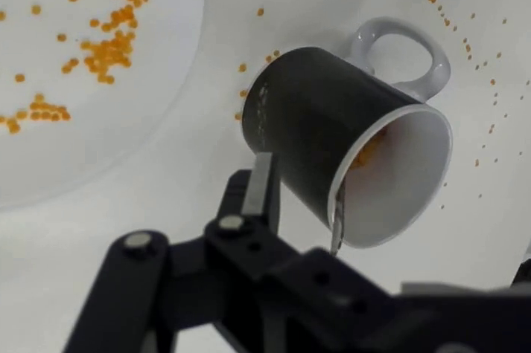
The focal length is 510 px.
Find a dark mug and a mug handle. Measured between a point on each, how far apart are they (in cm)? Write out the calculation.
Dark mug: pixel (348, 126), depth: about 25.4 cm
Mug handle: pixel (424, 88), depth: about 28.1 cm
Gap across the image: about 4.8 cm
Depth gap = 28.1 - 25.4 = 2.7 cm
Straight-line distance = sqrt(gap across the image^2 + depth gap^2) = sqrt(4.8^2 + 2.7^2) = 5.5 cm
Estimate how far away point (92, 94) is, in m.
0.256
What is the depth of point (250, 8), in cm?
29.3
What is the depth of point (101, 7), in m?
0.242
